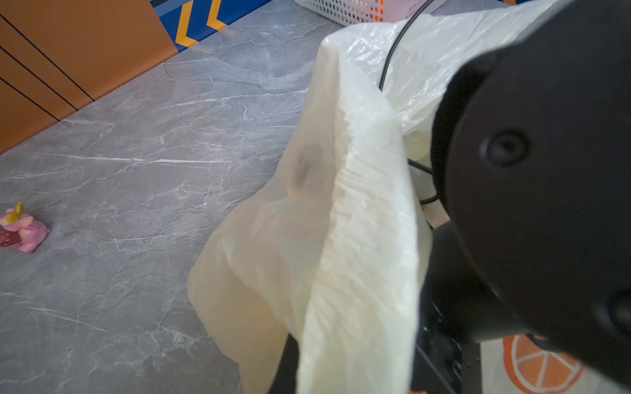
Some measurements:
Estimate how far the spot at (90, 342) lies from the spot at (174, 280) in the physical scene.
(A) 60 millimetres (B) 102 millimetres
B
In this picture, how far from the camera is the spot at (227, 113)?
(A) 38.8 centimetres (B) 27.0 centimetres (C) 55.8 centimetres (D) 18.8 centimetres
A
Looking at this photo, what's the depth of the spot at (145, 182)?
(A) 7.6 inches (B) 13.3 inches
B
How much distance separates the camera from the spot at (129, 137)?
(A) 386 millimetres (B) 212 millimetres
A
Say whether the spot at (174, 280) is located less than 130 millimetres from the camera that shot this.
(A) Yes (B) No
B
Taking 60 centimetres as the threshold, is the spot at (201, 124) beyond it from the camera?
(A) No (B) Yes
A
